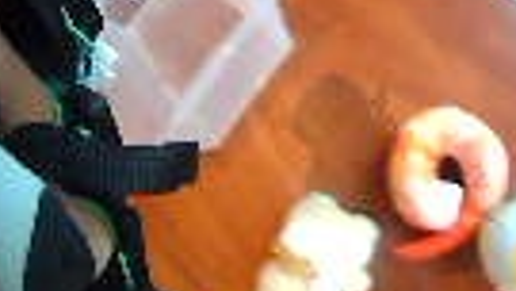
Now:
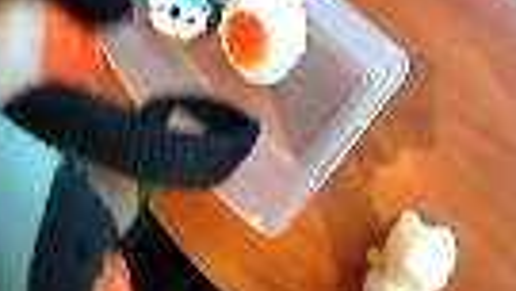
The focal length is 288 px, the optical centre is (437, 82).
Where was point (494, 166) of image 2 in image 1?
hidden
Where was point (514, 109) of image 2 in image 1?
[455, 70]
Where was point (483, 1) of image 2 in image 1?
out of view
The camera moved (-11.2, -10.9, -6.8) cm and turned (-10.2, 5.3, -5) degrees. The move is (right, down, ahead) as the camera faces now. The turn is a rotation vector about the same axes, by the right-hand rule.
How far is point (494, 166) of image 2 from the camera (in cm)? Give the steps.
Same point in image 1: hidden, so can't triangulate
Depth: about 37.9 cm
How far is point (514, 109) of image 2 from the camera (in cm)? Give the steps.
Same point in image 1: (455, 70)
Lens distortion: small
Corrected for the turn = (455, 70) rotated by (10.2, -5.3, 5) degrees = (432, 18)
Disparity in y = 18 - 109 = -91 px
Pixels from centre = 18 - 82 = -64 px
Depth = (focal length * move down - pixels from centre * move ahead) / disparity = (288 * (-10.9) - (-64) * (-6.8)) / (-91) = (-3139.2 - 435.2) / (-91) = -3574.4 / (-91) = 39.3 cm
